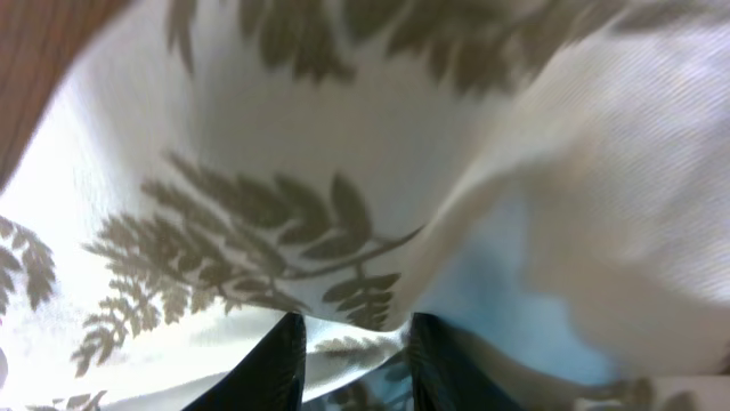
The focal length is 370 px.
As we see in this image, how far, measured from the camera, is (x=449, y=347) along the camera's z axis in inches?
2.87

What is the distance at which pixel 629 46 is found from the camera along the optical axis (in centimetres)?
6.3

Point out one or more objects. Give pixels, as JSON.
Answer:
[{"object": "printed fabric", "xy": [286, 171]}]

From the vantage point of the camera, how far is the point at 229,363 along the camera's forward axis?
102 mm

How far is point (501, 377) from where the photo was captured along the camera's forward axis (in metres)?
0.09

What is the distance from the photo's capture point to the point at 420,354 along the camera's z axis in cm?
8.4

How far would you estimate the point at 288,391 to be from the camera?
7.6 centimetres

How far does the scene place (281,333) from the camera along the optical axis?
78mm
